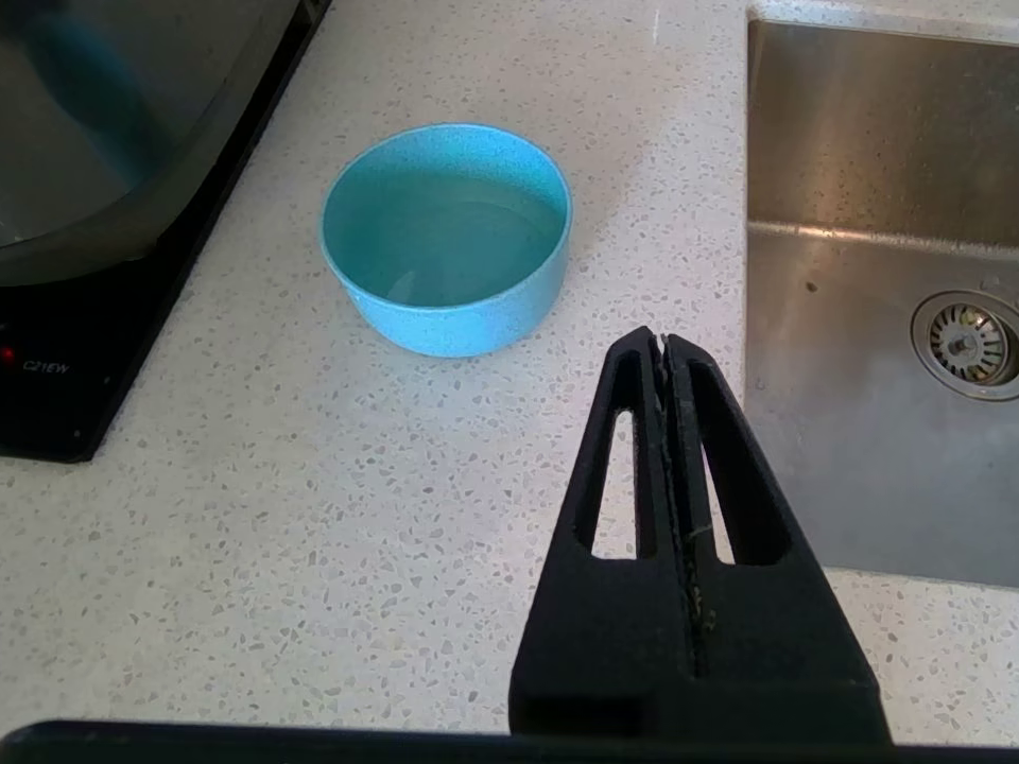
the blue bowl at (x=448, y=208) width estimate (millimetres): 110
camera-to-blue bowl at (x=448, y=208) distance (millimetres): 350
